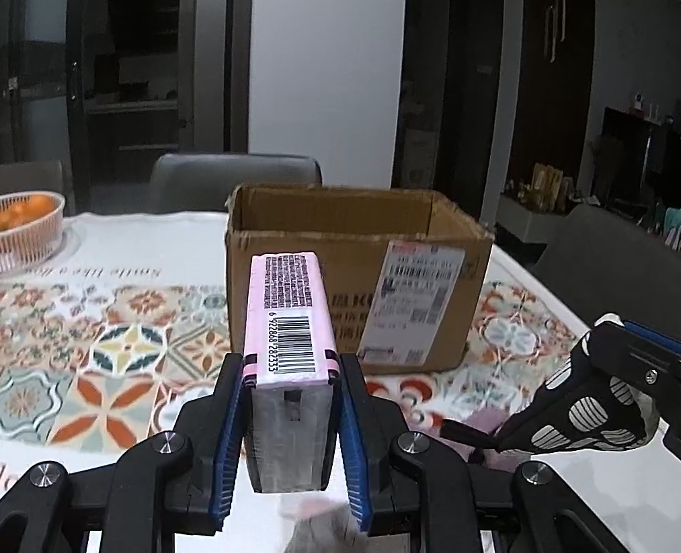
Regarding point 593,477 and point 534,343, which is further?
point 534,343

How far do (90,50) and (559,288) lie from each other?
3948 mm

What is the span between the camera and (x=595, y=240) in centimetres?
61.0

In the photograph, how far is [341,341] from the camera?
375 millimetres

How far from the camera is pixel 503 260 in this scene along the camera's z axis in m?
0.703

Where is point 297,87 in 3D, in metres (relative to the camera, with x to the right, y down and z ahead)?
(-0.149, -0.713, 1.437)

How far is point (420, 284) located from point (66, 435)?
0.337 m

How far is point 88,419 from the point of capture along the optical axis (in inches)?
11.80

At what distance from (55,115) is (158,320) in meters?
1.559

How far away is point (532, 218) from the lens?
2.299 m

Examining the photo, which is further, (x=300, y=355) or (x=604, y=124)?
(x=604, y=124)

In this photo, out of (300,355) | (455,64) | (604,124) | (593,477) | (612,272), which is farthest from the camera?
(455,64)

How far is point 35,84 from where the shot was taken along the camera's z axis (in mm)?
1282

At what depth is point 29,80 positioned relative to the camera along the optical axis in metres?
1.264

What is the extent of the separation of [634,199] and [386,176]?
2440 millimetres

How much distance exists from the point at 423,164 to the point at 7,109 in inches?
130.46

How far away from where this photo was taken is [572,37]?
216.1cm

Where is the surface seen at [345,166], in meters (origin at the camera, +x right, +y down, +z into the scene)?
(0.024, -0.437, 1.620)

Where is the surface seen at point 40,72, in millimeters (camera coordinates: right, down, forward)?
(-1260, -877, 1264)

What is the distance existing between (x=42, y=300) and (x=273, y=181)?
1.686 ft

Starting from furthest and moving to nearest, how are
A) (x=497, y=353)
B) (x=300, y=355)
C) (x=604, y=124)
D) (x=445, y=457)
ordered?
(x=604, y=124)
(x=497, y=353)
(x=300, y=355)
(x=445, y=457)

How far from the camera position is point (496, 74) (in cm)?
258.7

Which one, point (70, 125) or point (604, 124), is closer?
point (70, 125)
